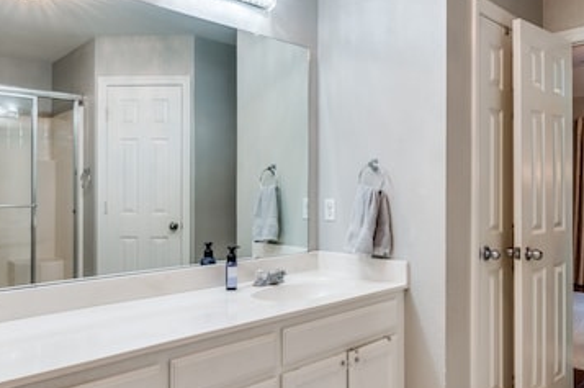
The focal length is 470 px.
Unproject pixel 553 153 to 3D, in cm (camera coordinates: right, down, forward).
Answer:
(137, -21, 253)

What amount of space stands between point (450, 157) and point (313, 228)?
796mm

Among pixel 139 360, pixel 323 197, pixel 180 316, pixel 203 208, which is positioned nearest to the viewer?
pixel 139 360

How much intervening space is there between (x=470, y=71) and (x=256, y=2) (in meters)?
1.02

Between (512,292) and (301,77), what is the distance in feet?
5.09

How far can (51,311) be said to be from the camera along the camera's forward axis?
157cm

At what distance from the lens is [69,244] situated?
1652mm

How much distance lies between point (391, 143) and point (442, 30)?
516 mm

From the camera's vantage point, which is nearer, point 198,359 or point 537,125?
point 198,359

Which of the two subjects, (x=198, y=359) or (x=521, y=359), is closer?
(x=198, y=359)

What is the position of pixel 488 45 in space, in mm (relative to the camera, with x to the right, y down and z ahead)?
(920, -697, 2279)

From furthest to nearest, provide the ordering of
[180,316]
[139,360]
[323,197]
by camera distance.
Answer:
[323,197], [180,316], [139,360]

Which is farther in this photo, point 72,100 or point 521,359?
point 521,359

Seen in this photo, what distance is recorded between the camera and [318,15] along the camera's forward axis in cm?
254

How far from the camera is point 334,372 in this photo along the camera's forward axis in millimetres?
1759

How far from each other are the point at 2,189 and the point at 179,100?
2.50 feet

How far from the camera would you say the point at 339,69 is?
2431 millimetres

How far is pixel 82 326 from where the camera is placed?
1.43 m

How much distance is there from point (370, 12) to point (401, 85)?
42 centimetres

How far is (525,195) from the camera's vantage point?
2.29m

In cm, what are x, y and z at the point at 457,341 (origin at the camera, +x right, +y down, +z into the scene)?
(73, 65, 209)

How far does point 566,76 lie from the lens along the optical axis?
2648 millimetres

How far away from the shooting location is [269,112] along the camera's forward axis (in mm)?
2362
